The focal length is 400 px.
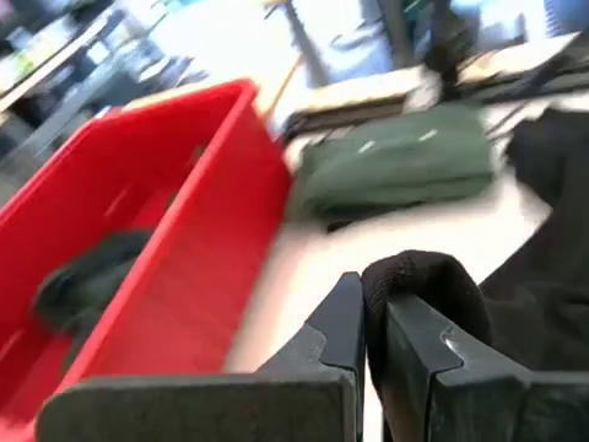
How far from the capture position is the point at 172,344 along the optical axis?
47.9 cm

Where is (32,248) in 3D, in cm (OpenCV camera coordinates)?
(-42.7, 4.5, 68.7)

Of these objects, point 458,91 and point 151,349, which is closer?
point 151,349

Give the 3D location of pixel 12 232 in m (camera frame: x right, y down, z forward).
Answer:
(-0.441, 0.019, 0.664)

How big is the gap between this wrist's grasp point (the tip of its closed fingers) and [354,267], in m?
0.491

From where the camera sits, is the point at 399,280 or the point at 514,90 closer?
the point at 399,280

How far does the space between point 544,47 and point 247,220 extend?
62.0 centimetres

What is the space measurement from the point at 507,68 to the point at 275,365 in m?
0.798

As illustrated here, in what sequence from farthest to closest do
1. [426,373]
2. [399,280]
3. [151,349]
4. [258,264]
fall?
[258,264] > [151,349] > [399,280] > [426,373]

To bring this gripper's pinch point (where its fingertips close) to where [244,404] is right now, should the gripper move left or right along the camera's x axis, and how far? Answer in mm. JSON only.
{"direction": "left", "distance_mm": 25}

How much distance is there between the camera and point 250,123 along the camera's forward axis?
636mm

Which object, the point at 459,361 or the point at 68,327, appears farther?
the point at 68,327

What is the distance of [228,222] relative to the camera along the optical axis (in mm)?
585

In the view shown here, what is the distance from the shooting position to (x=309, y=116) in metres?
0.911

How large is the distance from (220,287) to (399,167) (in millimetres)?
303

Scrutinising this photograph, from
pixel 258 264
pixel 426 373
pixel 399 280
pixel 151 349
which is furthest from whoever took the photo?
pixel 258 264

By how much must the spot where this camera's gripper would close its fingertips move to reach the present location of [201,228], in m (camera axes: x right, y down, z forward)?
(-0.140, -0.010, 0.423)

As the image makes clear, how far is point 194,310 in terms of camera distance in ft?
1.682

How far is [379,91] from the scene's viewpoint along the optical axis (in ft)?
2.736

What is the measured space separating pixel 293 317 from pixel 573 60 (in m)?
0.635

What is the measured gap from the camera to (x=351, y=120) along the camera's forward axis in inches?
32.75

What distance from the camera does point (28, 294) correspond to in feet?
2.217

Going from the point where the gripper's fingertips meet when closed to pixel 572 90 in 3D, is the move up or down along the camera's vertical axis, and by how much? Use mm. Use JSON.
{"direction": "up", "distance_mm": 239}

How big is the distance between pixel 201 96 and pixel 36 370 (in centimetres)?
50.3

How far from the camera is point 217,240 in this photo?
56.1 cm

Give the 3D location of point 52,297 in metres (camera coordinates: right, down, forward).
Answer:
(-0.388, 0.124, 0.672)
